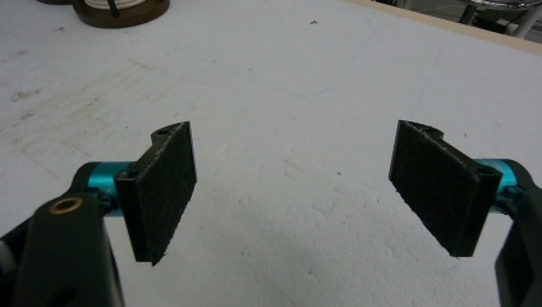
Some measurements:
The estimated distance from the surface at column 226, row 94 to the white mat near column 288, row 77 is 2.3 in.
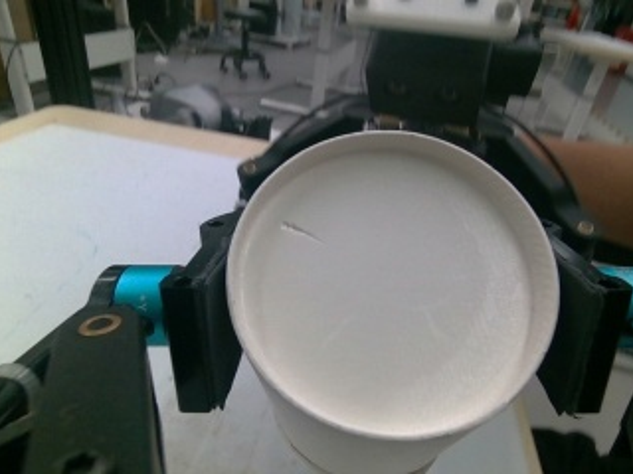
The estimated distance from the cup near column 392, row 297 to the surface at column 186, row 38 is 168.8 in.
